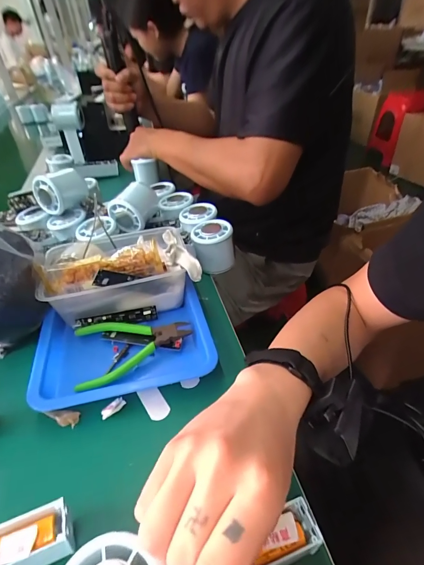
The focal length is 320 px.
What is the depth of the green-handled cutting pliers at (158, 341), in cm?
33.8
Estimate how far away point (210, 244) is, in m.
0.419
